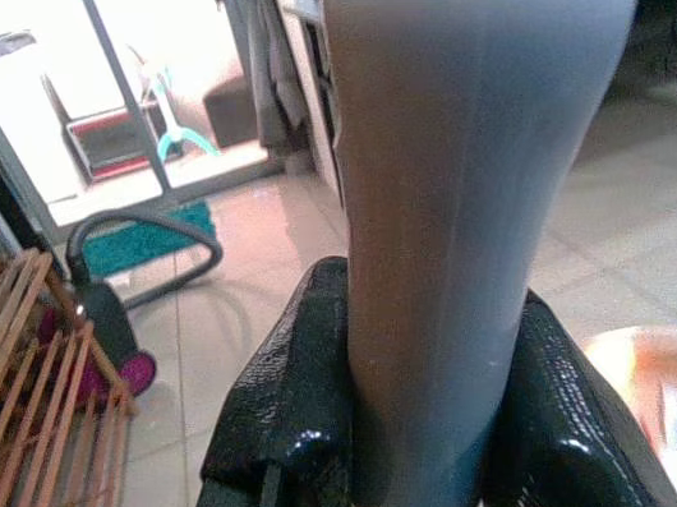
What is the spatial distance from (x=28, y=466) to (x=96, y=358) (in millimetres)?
230

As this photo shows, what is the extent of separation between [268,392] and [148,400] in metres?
1.200

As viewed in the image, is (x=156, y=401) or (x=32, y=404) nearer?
(x=32, y=404)

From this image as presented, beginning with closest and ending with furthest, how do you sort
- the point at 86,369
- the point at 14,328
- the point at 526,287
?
the point at 526,287
the point at 14,328
the point at 86,369

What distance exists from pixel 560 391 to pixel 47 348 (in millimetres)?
1117

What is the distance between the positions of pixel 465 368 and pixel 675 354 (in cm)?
68.4

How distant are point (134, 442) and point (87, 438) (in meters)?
0.097

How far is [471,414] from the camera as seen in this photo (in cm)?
6.1

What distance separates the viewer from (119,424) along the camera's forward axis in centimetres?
108.3

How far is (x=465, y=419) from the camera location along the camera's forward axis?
0.202 ft

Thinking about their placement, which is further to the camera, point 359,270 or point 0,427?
point 0,427

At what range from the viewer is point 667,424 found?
0.614 metres

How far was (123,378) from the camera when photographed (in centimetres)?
111.2

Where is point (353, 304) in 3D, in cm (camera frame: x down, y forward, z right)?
(0.6, 6.3, 0.2)

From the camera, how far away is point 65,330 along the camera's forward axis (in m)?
1.013

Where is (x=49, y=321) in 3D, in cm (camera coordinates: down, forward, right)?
(12.7, 101.1, -54.5)

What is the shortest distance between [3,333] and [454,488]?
0.857 metres

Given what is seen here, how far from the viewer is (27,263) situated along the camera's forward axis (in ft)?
3.021

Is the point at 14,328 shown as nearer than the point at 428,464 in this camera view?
No

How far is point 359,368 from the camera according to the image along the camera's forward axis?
0.208ft

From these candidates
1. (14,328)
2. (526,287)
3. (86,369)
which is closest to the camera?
(526,287)

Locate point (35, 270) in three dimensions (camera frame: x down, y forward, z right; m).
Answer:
(0.028, 0.915, -0.518)

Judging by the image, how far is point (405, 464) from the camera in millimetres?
66
